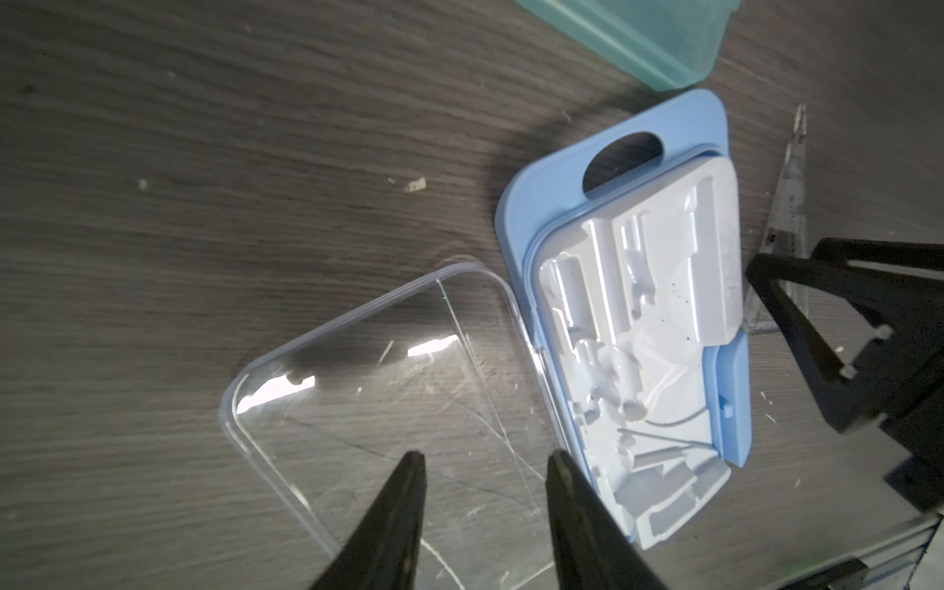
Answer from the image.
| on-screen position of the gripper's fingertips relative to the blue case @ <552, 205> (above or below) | below |
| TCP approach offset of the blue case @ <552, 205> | 5.2cm |
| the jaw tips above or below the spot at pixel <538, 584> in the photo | above |
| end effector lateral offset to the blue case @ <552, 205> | 2.6cm right |
